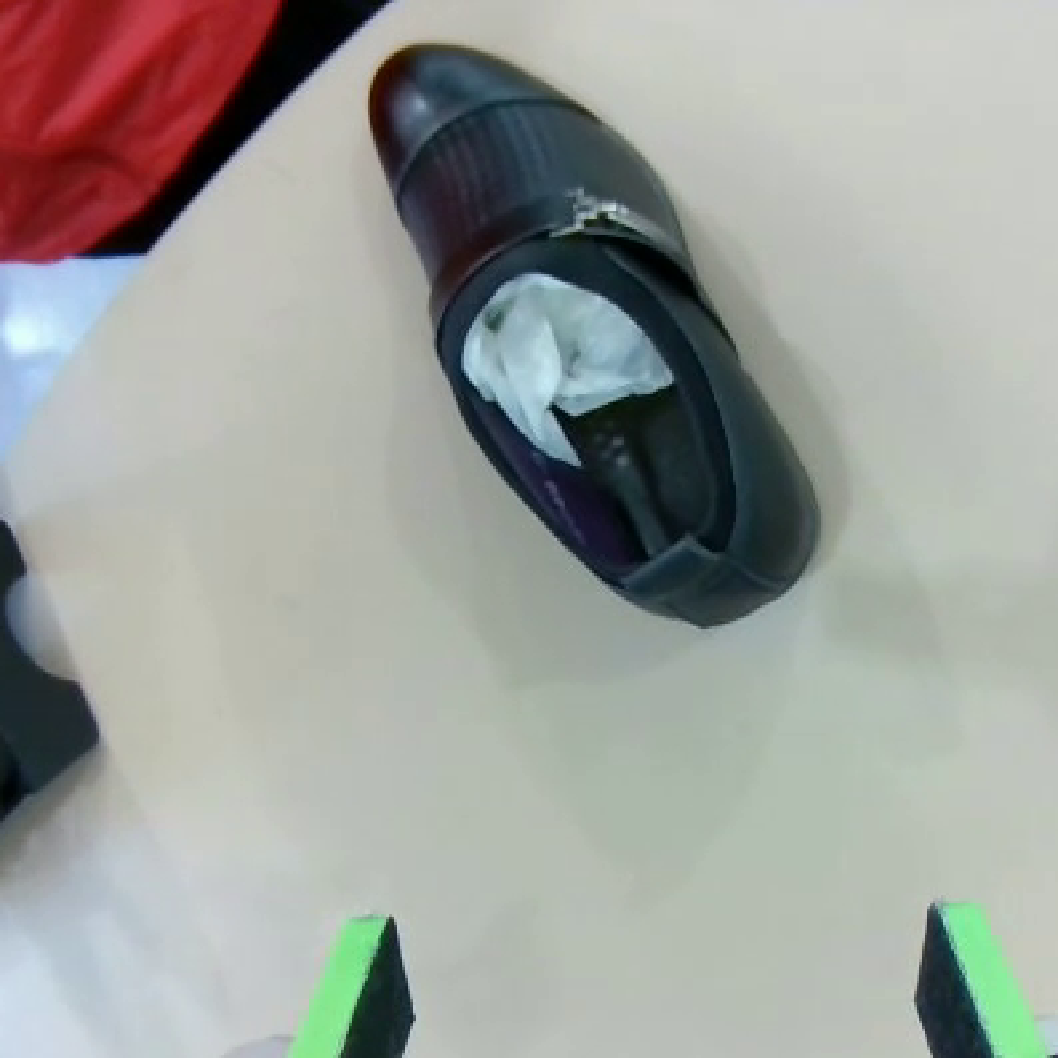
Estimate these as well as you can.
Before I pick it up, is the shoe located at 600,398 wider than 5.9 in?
Nope.
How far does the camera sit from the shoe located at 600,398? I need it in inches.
13.2 in.
